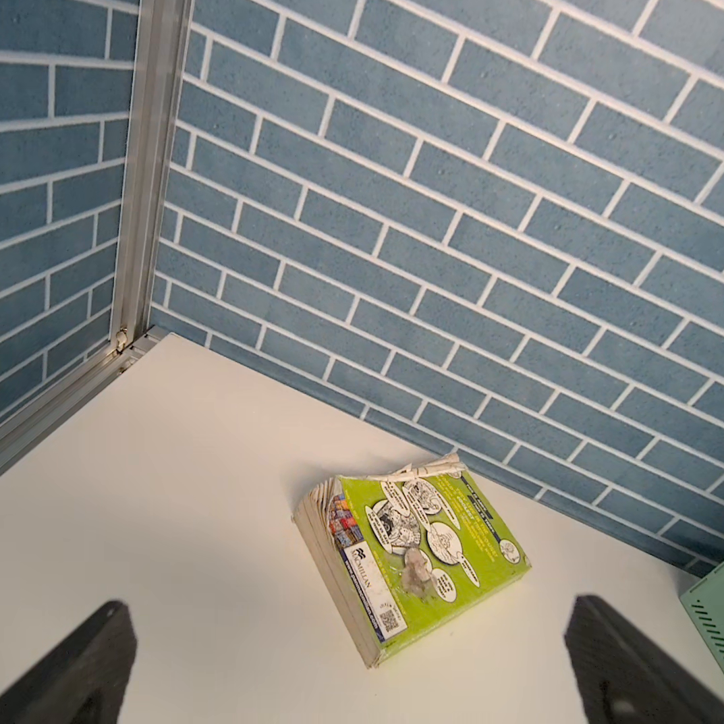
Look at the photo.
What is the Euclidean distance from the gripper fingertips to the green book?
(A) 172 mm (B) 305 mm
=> (B)
